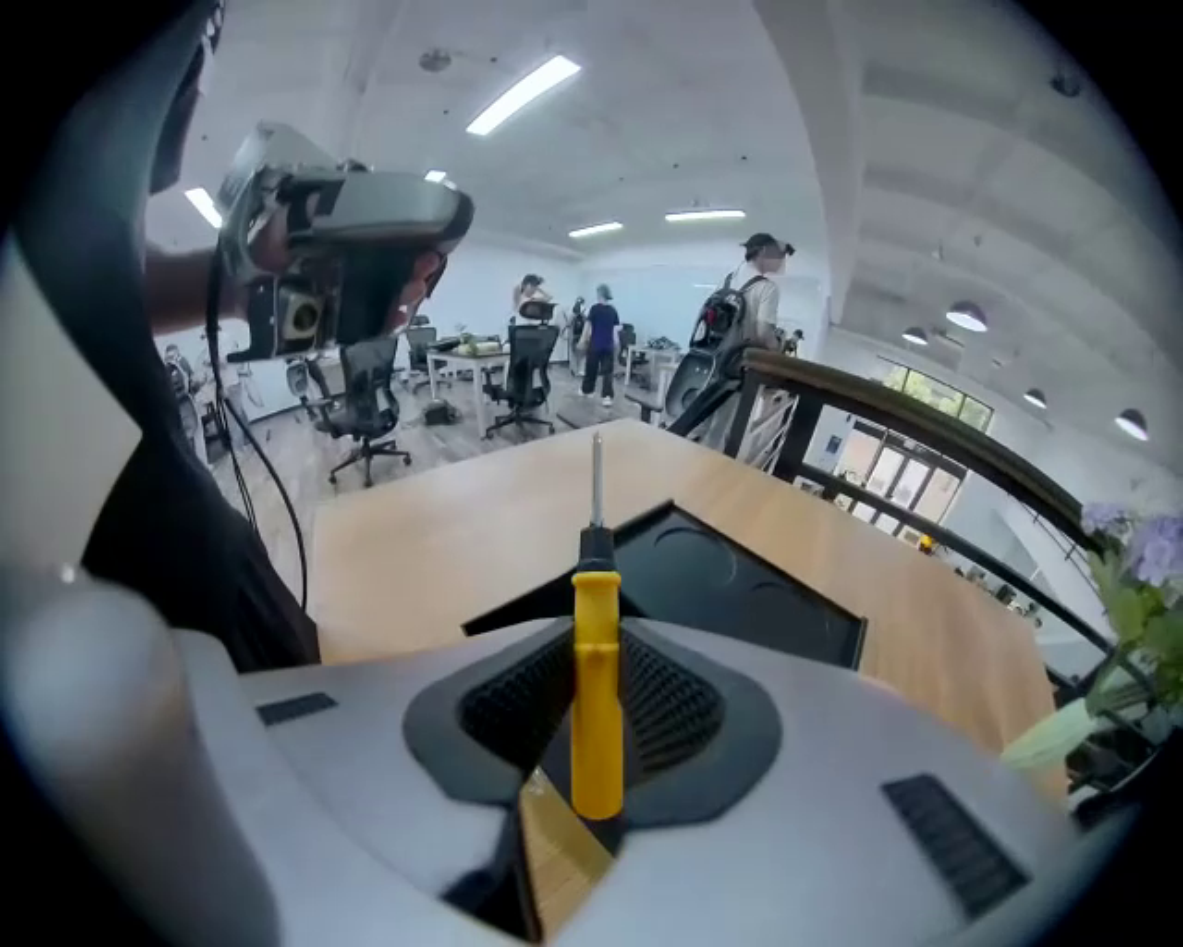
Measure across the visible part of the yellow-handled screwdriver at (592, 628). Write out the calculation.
Real span ≈ 1.9 cm
Endpoints: (573, 628), (620, 628)
Apparent span = 620 - 573 = 47 px
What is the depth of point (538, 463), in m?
0.551
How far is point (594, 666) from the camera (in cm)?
10.0
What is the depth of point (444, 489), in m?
0.441
